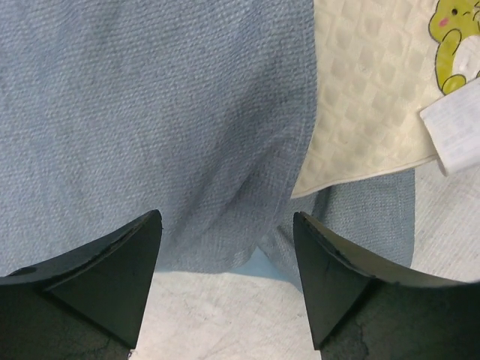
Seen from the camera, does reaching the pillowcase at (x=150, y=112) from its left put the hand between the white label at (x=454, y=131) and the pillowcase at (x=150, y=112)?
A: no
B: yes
A
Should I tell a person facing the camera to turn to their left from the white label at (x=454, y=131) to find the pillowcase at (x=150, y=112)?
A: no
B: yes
A
